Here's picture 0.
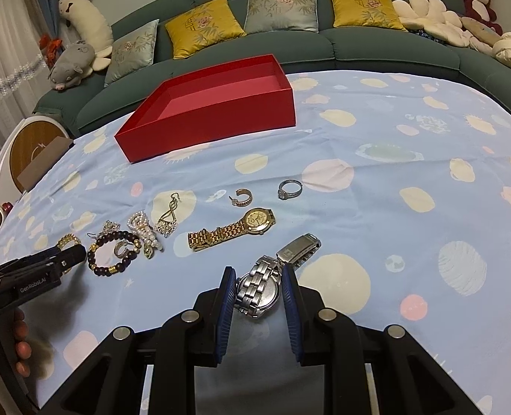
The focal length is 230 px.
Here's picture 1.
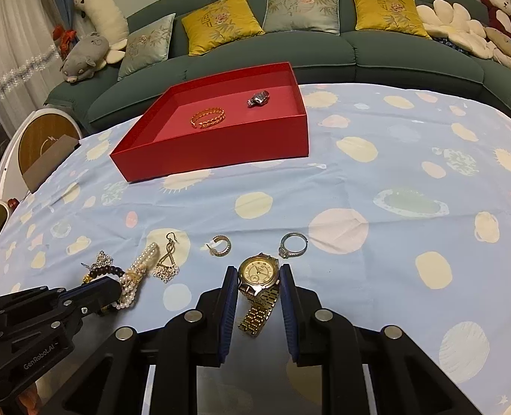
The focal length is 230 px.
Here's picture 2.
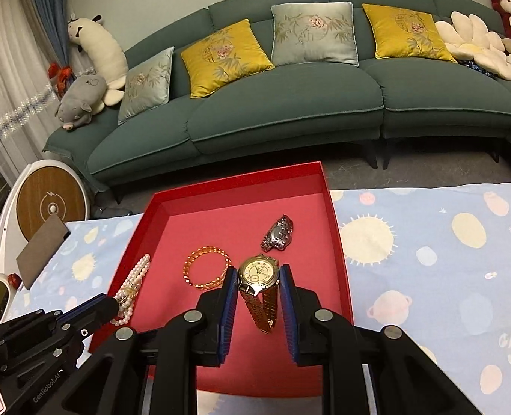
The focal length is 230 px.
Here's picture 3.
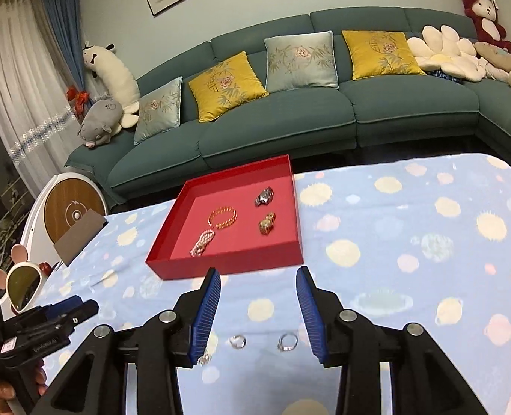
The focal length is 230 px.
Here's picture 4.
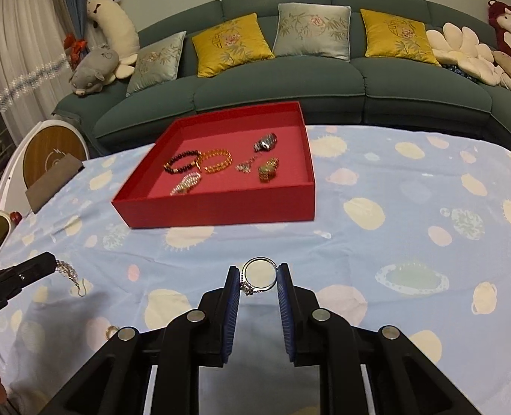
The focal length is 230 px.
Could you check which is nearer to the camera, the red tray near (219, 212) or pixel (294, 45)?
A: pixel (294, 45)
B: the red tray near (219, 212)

B

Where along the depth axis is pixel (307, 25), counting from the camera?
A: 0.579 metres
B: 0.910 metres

B

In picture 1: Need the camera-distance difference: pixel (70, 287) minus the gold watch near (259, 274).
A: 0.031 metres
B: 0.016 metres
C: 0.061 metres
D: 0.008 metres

C

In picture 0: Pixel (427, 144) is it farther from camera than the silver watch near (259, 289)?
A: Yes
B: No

A

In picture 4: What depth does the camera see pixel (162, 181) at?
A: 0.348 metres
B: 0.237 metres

A

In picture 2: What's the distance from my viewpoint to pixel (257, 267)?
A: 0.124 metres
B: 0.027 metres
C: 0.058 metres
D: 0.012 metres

A

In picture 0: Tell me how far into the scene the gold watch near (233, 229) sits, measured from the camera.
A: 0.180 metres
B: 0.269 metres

A

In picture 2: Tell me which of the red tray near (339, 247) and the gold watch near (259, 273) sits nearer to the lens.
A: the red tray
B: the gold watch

B

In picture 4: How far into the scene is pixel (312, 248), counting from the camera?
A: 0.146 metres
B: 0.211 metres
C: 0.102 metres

B

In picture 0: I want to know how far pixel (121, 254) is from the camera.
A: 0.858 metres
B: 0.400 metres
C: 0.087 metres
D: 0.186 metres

D

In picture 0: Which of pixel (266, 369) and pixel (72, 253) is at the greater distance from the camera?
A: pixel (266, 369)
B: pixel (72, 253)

B

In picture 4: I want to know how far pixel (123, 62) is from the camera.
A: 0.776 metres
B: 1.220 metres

B

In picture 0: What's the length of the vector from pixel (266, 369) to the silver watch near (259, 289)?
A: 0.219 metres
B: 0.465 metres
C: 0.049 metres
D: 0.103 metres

C

